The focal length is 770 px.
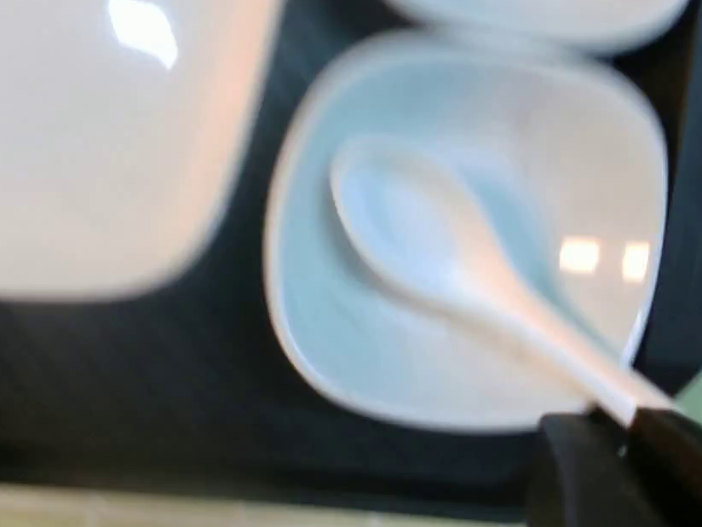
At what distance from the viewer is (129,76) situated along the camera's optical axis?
275mm

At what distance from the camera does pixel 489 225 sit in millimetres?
278

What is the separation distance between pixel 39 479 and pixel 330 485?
9.6 cm

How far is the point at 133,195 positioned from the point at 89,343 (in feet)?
0.173

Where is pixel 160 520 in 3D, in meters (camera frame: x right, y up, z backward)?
(-0.065, -0.088, -0.262)

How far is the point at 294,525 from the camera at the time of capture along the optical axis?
0.892 ft

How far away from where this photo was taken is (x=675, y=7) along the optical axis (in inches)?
11.43

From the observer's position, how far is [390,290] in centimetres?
27.2

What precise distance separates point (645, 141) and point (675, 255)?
0.043 m

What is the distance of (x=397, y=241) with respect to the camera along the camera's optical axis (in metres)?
0.270

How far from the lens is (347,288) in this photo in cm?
26.9

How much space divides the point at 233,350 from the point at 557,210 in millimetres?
129

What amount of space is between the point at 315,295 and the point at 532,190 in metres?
0.092

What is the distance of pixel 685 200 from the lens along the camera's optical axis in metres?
0.285

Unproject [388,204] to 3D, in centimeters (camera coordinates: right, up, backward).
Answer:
(1.3, 2.1, -27.3)

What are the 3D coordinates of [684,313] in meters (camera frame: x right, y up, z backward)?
(0.121, -0.018, -0.286)

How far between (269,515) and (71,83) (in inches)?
6.57

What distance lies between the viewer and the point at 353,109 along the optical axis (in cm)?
27.4
